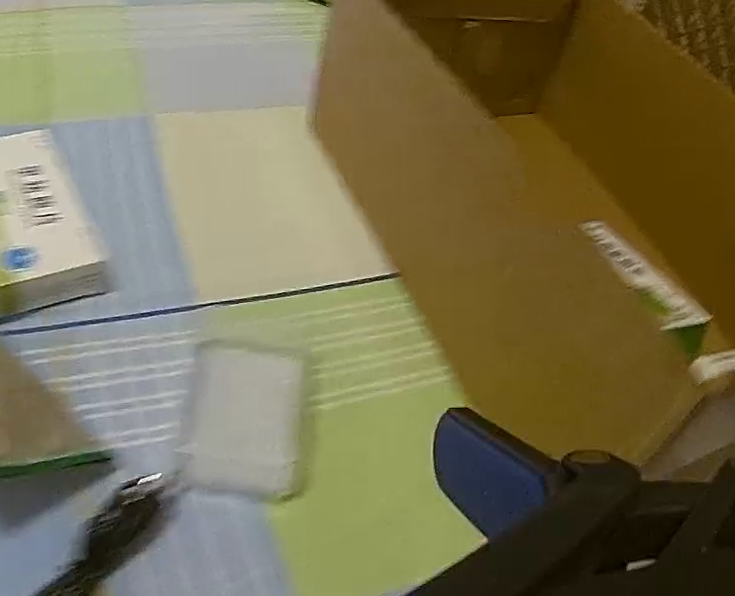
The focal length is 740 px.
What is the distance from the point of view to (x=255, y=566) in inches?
11.29

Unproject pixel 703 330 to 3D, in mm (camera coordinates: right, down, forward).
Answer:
(186, 20, 376)

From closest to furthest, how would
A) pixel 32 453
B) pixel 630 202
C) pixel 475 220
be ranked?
pixel 32 453 < pixel 475 220 < pixel 630 202

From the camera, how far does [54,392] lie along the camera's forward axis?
28.9 cm

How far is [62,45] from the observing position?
20.03 inches

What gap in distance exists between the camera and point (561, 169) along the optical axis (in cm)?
54.2

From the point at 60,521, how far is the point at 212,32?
0.43 meters

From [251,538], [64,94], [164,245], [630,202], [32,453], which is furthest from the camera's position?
[630,202]

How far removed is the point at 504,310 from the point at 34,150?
0.891 feet

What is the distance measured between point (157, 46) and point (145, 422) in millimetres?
338

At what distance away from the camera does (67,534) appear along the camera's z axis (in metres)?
0.27

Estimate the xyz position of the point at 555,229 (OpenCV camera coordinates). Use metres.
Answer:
(0.076, -0.026, 0.289)

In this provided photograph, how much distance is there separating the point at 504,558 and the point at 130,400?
0.909 feet

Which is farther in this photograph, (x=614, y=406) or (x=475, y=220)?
(x=475, y=220)

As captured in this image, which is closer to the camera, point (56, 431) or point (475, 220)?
point (56, 431)

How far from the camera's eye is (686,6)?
2.725 feet

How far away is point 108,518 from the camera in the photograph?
273 millimetres

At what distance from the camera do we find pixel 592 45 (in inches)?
20.19

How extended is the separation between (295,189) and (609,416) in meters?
0.25

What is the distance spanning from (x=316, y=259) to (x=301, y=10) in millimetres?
316

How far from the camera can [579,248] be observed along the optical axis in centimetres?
27.8

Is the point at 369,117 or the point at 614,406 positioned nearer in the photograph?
the point at 614,406

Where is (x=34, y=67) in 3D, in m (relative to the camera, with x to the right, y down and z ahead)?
(-0.239, -0.168, 0.481)
